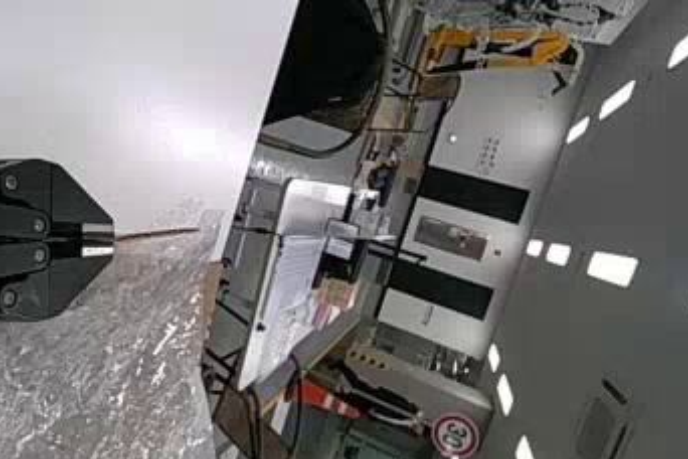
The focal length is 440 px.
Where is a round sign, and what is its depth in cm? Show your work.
Pixel: (455, 427)
Edge pixels: (433, 436), (477, 436)
Apparent span = 477 - 433 = 44 px
Real span ≈ 43.6 cm
Distance from the camera = focal length · real span / apparent span = 440 · 43.6 / 44 = 436.0 cm
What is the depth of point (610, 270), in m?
4.499
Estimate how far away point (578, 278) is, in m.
5.399
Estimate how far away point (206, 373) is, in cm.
161.5
